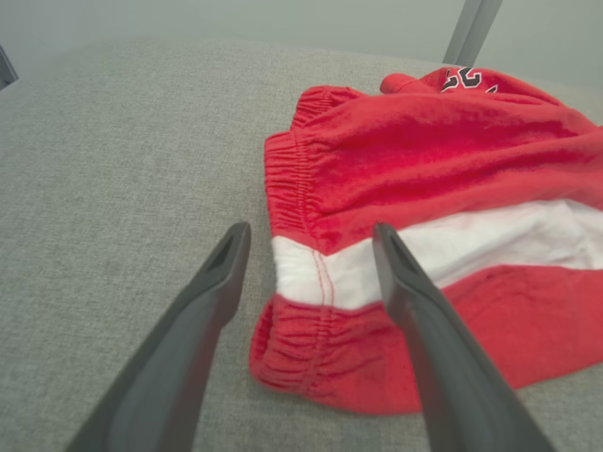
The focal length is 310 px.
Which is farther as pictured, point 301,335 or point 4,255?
point 4,255

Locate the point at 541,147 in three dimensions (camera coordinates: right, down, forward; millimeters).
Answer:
(120, -39, 147)

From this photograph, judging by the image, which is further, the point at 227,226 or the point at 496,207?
the point at 227,226

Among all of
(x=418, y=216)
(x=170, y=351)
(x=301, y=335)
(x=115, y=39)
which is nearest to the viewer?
(x=170, y=351)

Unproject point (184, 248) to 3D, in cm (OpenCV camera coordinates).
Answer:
(-5.7, 1.1, 15.0)

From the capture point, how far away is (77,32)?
0.611 metres

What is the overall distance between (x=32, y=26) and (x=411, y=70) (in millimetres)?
785

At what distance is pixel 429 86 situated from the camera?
228mm

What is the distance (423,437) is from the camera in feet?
0.373

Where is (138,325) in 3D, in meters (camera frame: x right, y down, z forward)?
(-0.067, 0.041, 0.127)

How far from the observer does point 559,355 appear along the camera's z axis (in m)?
0.123

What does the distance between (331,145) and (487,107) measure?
0.264 ft

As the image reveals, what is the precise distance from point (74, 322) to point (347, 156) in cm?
13.5

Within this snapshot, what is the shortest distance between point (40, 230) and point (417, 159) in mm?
189

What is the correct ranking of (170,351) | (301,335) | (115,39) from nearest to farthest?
(170,351), (301,335), (115,39)

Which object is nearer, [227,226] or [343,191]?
[343,191]

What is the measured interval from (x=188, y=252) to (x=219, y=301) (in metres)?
0.080

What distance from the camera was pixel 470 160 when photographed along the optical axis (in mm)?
138

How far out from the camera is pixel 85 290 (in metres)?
0.134

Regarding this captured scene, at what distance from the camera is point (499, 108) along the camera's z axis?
0.144 metres

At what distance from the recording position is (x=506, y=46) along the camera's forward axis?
2.003 feet

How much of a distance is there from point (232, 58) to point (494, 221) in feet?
0.931

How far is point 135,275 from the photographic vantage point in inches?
5.52
